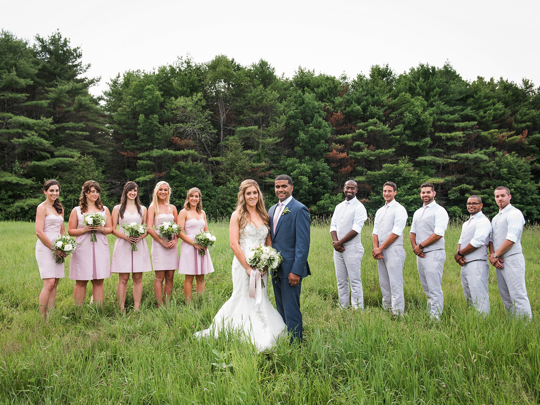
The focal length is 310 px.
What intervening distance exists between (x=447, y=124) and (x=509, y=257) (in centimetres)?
2969

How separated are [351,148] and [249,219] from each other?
2816 centimetres

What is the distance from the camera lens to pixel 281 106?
3007 centimetres

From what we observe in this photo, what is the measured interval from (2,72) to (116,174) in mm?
11089

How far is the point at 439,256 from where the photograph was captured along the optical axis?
568 centimetres

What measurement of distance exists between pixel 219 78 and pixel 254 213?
2966cm

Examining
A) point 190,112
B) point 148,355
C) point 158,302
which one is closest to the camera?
point 148,355

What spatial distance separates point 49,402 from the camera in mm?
2683

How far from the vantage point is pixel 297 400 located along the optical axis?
271 cm

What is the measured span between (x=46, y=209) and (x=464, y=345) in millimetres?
6524

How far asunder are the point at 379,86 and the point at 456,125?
28.1 feet

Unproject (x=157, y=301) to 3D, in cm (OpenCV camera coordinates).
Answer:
(-212, 186, 568)

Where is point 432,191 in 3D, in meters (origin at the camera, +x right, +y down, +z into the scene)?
(3.10, -0.20, 5.96)

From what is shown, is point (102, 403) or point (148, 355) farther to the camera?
point (148, 355)

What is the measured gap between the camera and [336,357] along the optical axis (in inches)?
133

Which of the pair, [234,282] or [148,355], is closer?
[148,355]

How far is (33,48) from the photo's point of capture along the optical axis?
1070 inches

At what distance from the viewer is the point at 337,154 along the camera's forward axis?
29164 mm

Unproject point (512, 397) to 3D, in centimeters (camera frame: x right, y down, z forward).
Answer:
(198, 159, 255)

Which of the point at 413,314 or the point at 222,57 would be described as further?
the point at 222,57

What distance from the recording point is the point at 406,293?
6.91 m

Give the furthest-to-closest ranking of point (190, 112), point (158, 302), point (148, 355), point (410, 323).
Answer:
point (190, 112) > point (158, 302) > point (410, 323) > point (148, 355)

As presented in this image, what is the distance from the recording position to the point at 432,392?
2721 millimetres
